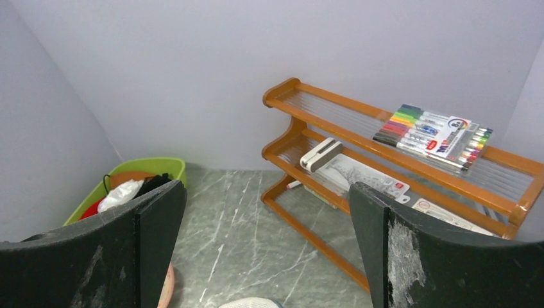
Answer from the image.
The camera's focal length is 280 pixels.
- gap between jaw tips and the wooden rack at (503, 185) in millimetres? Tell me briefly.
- My estimate: 356 mm.
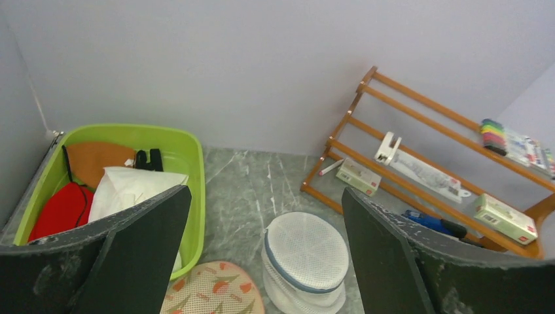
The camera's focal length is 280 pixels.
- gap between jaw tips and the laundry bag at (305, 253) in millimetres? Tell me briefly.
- My estimate: 372 mm.
